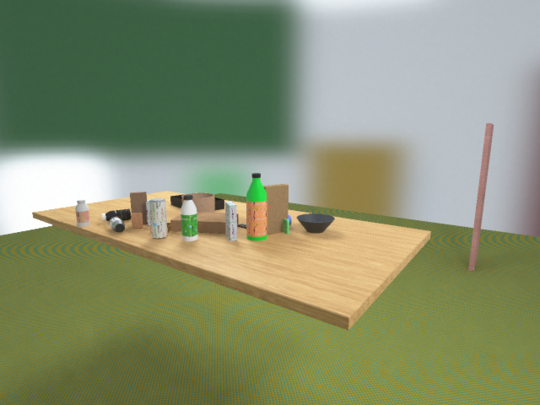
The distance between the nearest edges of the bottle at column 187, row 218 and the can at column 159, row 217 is 5.8 centimeters.
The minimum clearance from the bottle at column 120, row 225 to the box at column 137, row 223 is 2.9 centimeters.
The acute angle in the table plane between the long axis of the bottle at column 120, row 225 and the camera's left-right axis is 56°.
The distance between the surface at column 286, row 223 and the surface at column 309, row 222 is 8.3 centimeters.
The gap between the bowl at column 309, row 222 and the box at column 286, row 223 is 3.4 centimeters.
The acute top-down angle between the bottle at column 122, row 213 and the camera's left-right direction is 32°.
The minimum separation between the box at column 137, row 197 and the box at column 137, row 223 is 3.0 centimeters.
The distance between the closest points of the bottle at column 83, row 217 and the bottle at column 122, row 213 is 4.3 centimeters.
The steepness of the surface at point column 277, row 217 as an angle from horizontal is 90°.
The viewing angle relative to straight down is 79°.
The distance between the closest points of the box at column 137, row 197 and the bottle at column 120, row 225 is 3.8 centimeters.
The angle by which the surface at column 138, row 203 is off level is 90°.
